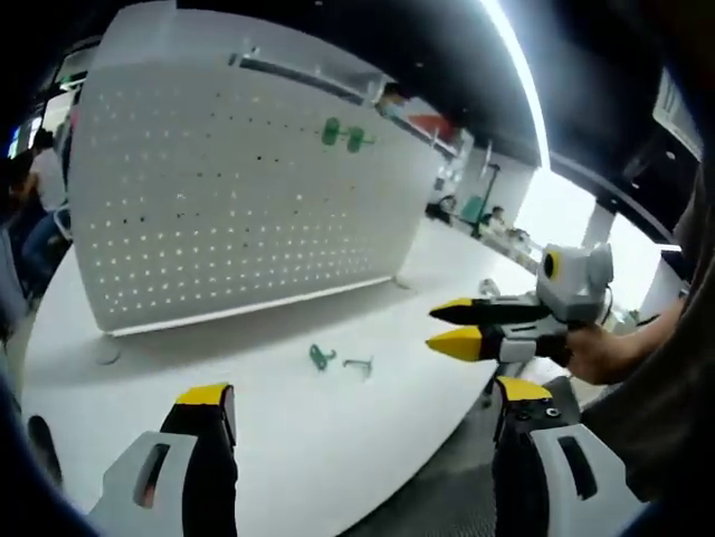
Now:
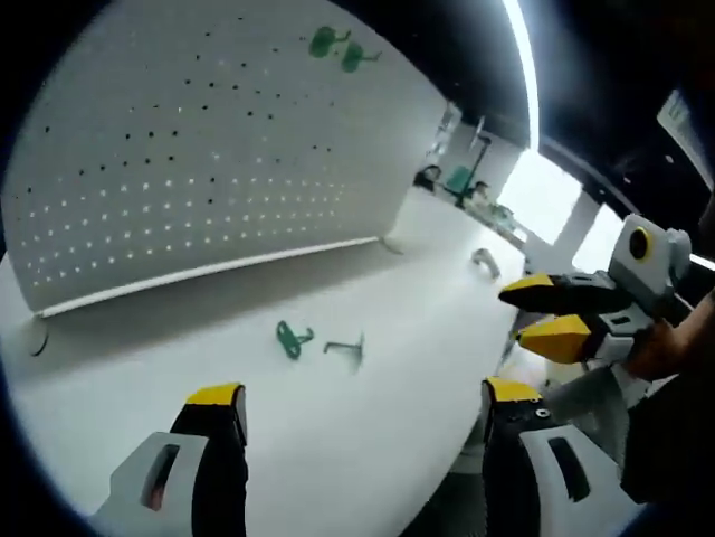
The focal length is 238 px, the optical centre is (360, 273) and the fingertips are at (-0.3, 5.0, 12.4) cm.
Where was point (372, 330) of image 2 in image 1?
[381, 351]
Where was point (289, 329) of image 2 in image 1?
[318, 350]
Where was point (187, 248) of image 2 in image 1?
[227, 285]
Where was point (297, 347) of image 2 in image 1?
[325, 362]
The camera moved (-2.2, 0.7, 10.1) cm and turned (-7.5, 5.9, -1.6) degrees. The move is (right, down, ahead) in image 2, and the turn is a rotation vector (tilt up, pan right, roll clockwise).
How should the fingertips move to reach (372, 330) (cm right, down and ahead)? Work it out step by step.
Match in image 1: (381, 351)
Lens distortion: too large to triangulate
Depth ≈ 30.9 cm
Right of the camera = (x − centre x) × depth / focal length = (372 − 360) × 30.9 / 238 = 1.6 cm
Down from the camera = (y − centre y) × depth / focal length = (330 − 273) × 30.9 / 238 = 7.4 cm
Offset = (right, down, depth) − fingertips = (1.6, 7.4, 30.9) − (-0.3, 5.0, 12.4) = (1.9, 2.4, 18.5) cm
Between the fingers? no
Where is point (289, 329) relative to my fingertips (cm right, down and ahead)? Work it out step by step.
Match in image 1: (318, 350)
Lens distortion: too large to triangulate
Depth ≈ 23.0 cm
Right of the camera ≈ -7.3 cm
Down from the camera ≈ 5.7 cm
Offset = (right, down, depth) − fingertips = (-7.3, 5.7, 23.0) − (-0.3, 5.0, 12.4) = (-7.0, 0.7, 10.6) cm
Between the fingers? no
